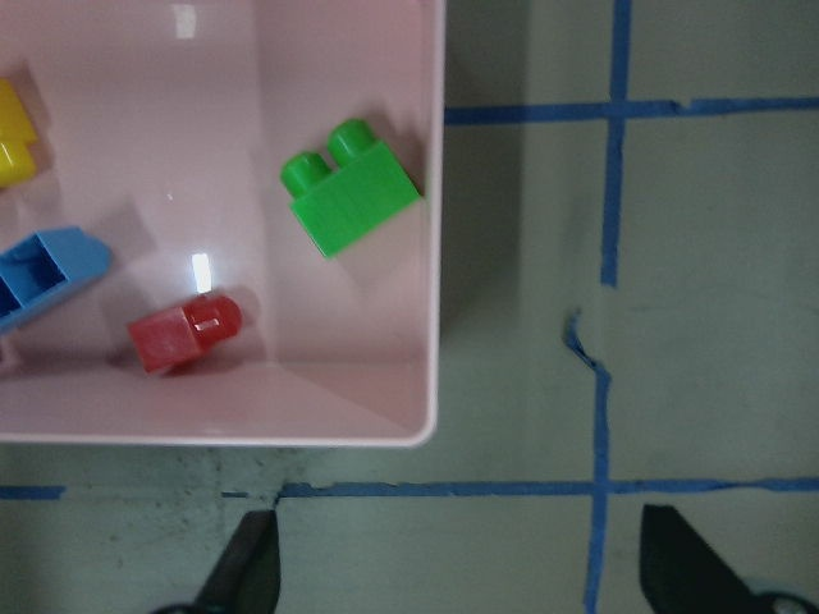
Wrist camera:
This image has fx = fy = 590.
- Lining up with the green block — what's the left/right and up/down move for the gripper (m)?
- Left by 0.053 m and up by 0.099 m
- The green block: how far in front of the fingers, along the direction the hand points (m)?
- ~0.176 m
